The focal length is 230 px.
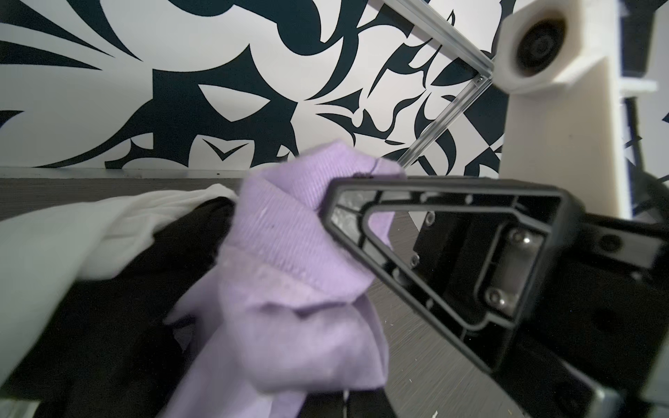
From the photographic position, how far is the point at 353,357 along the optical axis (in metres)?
0.071

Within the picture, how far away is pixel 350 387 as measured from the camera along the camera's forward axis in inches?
2.41

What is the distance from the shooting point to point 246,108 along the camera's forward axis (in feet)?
1.460

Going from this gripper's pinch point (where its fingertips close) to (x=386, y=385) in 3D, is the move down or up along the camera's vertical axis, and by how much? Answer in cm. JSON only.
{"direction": "down", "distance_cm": 27.6}

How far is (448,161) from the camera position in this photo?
0.760 m

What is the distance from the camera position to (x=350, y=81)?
1.625 ft

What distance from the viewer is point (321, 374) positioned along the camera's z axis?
6.6 cm

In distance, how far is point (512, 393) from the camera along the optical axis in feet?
0.293

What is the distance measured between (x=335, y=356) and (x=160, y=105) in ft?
1.536

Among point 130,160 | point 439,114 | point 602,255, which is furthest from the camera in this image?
point 439,114

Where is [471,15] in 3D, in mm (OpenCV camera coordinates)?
(270, -361, 482)

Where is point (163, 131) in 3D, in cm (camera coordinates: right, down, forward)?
(-31.8, -11.6, 41.6)

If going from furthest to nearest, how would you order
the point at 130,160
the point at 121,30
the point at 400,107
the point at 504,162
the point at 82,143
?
1. the point at 400,107
2. the point at 130,160
3. the point at 82,143
4. the point at 121,30
5. the point at 504,162

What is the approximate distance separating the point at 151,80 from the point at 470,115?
0.763 metres

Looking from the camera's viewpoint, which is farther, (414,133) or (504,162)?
(414,133)

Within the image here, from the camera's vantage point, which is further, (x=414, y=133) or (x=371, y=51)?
(x=414, y=133)

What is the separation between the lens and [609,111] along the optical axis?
9.5cm

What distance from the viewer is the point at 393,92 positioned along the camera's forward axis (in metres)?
0.575

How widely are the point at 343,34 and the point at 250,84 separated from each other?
0.182 meters

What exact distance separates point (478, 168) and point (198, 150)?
0.732 m

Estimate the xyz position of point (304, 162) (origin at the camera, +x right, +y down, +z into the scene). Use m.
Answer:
(-0.013, -0.013, 0.084)

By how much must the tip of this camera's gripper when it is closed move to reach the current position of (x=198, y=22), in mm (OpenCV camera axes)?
(-195, -280, 225)

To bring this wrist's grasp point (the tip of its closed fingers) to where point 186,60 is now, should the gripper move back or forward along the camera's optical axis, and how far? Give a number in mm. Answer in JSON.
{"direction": "forward", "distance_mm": 255}

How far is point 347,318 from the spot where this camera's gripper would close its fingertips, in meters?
0.017

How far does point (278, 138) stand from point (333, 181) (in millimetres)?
488

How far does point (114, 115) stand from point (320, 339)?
1.587ft

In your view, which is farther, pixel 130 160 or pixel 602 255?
pixel 130 160
